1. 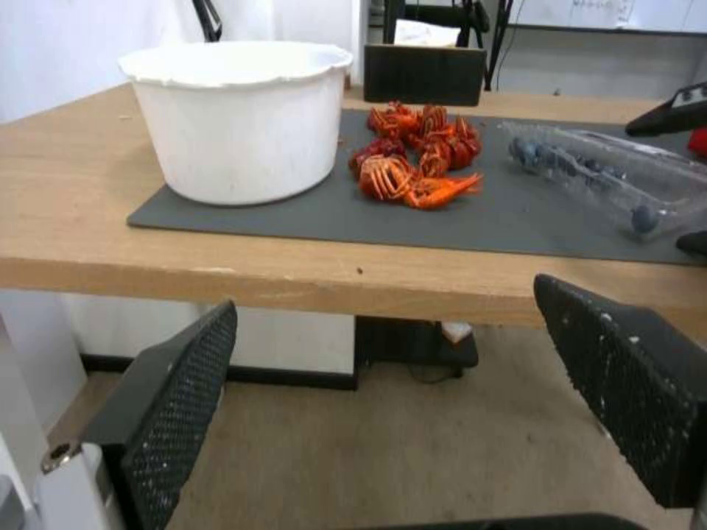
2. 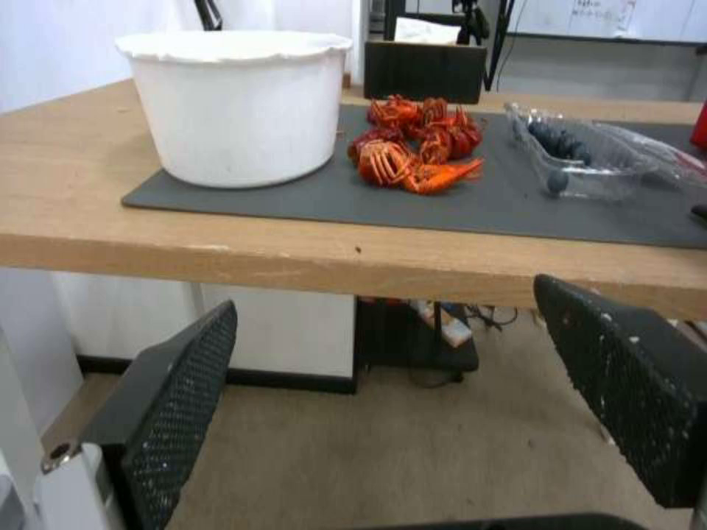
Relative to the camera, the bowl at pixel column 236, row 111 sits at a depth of 31 cm.
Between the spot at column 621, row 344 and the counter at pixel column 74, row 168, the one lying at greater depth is the counter at pixel column 74, row 168.
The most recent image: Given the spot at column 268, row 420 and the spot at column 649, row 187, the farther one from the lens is the spot at column 268, row 420.
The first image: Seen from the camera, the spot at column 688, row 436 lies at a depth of 7 cm.
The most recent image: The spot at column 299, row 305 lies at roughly 112 cm from the camera.
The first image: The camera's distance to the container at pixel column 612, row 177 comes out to 37 cm.
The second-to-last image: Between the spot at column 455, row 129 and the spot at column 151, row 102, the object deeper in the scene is the spot at column 455, row 129.
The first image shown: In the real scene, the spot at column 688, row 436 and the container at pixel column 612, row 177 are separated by 38 cm, point to point.
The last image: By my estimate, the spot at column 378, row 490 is 99 cm from the camera.
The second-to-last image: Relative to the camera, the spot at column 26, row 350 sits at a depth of 105 cm.
